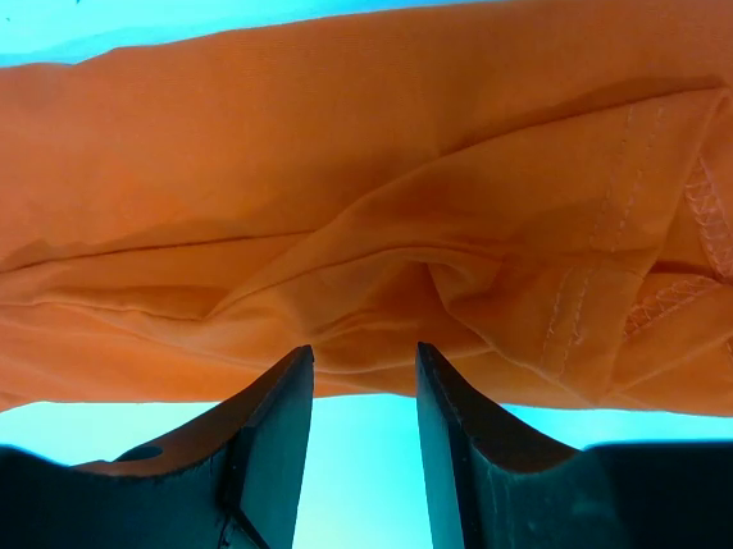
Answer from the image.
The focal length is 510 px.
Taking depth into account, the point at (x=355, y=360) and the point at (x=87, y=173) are 133 millimeters apart.
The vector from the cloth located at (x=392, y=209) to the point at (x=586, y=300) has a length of 71 millimeters.
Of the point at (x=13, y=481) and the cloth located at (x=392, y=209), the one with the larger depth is the cloth located at (x=392, y=209).
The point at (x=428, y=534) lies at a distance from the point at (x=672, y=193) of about 223 millimeters.
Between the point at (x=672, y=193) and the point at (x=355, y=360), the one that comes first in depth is the point at (x=672, y=193).
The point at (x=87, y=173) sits 209 millimeters from the camera.
